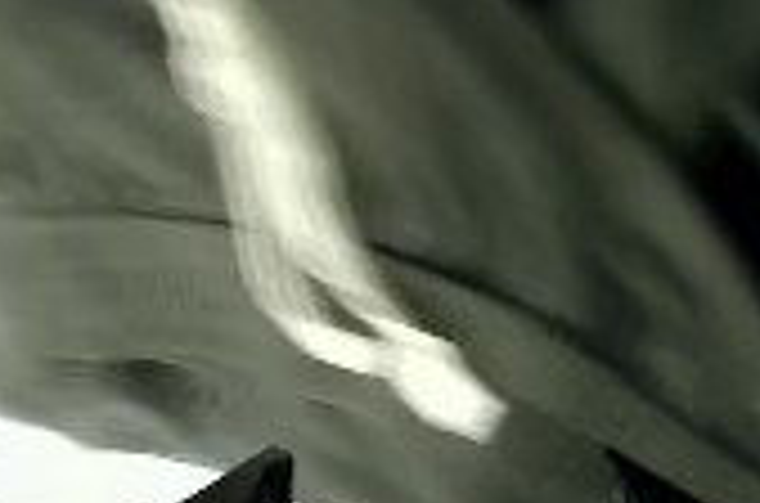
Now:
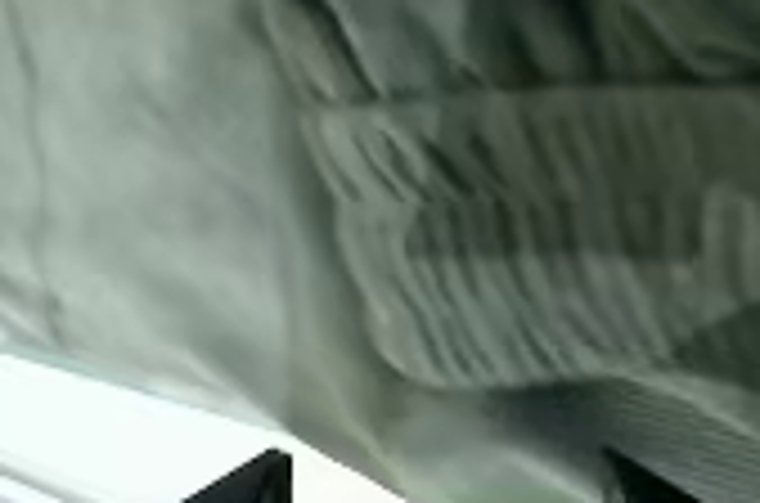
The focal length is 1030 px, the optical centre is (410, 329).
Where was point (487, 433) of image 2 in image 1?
[109, 389]
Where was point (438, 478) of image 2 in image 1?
[83, 420]
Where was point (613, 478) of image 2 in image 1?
on the gripper
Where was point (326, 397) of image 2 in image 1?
[19, 374]
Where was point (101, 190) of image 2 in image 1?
out of view
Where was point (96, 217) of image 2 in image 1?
out of view
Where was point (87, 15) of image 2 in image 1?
out of view
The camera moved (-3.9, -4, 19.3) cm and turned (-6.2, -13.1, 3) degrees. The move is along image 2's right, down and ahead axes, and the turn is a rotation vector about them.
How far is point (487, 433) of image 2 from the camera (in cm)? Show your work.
In image 1: (109, 389)
Lens distortion: small
Corrected for the turn = (109, 389) rotated by (6.2, 13.1, -3) degrees = (353, 286)
Disparity in y = 286 - 433 = -147 px
Pixels from centre = 286 - 329 = -43 px
Depth = (focal length * move down - pixels from centre * move ahead) / disparity = (1030 * (-4) - (-43) * 19.3) / (-147) = (-4120 - (-829.9)) / (-147) = -3290.1 / (-147) = 22.4 cm
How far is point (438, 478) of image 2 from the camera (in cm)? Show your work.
In image 1: (83, 420)
Lens distortion: small
Corrected for the turn = (83, 420) rotated by (6.2, 13.1, -3) degrees = (332, 317)
Disparity in y = 317 - 478 = -161 px
Pixels from centre = 317 - 329 = -12 px
Depth = (focal length * move down - pixels from centre * move ahead) / disparity = (1030 * (-4) - (-12) * 19.3) / (-161) = (-4120 - (-231.6)) / (-161) = -3888.4 / (-161) = 24.2 cm
